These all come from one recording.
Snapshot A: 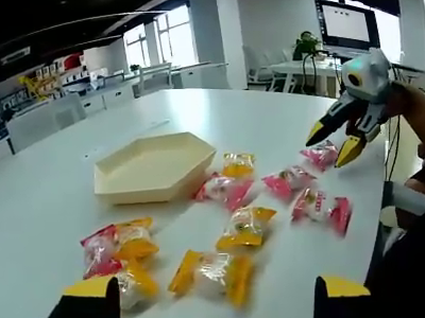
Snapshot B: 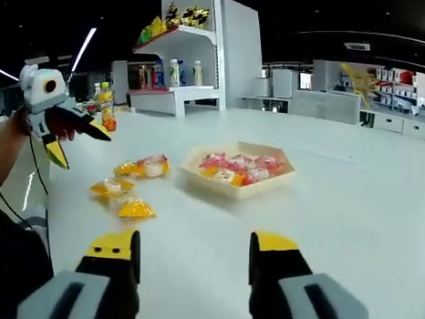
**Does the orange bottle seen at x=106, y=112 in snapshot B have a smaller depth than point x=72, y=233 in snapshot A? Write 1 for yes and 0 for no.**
0

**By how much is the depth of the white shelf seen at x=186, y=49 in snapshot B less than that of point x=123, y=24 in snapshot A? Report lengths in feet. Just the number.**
13.5

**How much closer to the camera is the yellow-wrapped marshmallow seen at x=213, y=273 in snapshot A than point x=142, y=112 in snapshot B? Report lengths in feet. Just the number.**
3.6

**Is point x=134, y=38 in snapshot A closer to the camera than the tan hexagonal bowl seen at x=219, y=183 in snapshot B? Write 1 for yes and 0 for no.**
0

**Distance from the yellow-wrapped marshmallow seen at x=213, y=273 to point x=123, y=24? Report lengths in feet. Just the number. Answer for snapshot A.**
23.3

